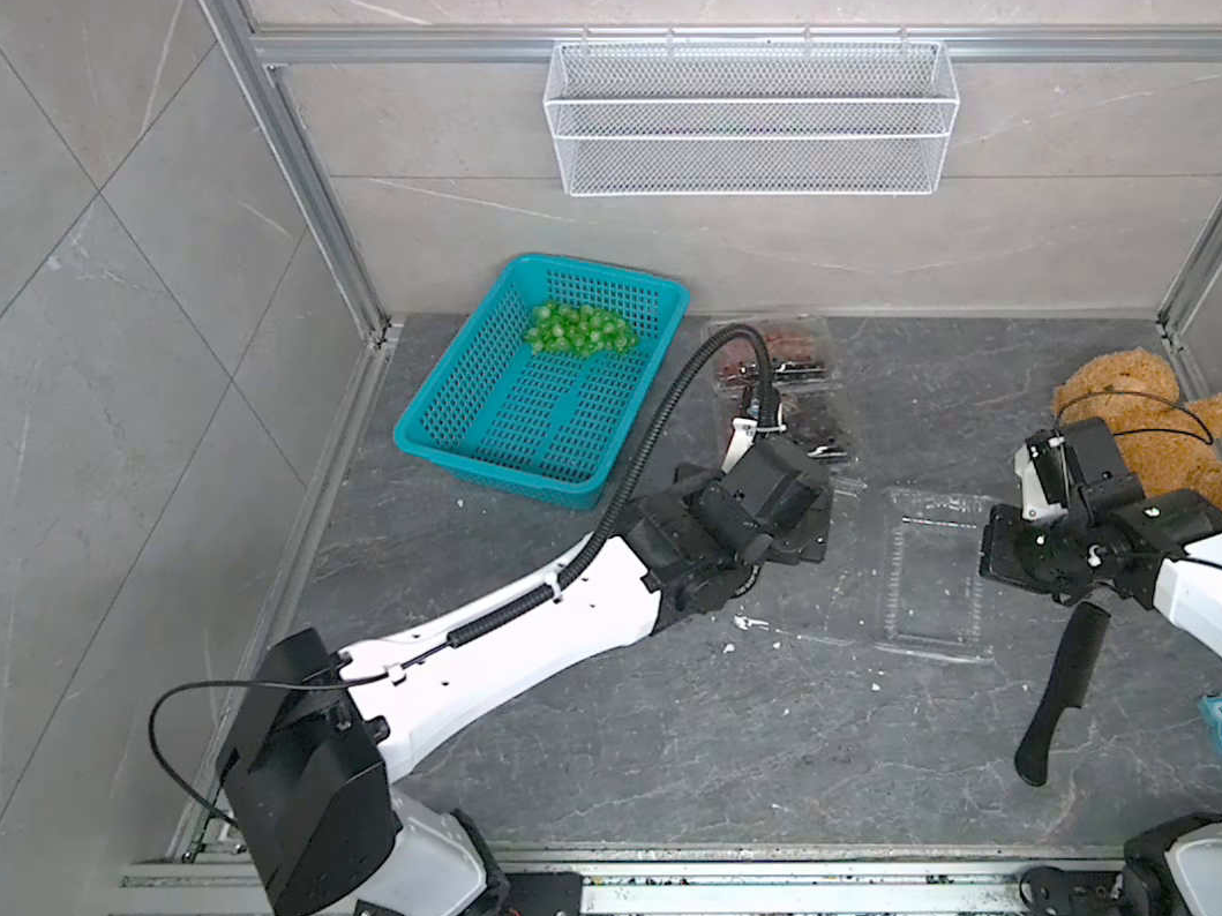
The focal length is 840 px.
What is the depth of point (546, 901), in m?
0.757
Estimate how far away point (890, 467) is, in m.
1.071
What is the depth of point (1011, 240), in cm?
116.7
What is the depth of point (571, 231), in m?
1.151
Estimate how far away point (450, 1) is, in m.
0.907
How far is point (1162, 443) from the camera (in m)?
0.987
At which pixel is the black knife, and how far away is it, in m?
(1031, 760), 0.838 m
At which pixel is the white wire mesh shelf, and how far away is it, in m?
(613, 130), 0.955 m
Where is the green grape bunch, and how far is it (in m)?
(574, 328), 1.155 m
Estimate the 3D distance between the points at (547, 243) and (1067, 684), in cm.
84.2
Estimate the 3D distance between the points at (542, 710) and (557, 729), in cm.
2.7
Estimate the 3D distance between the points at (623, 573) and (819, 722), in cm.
43.7
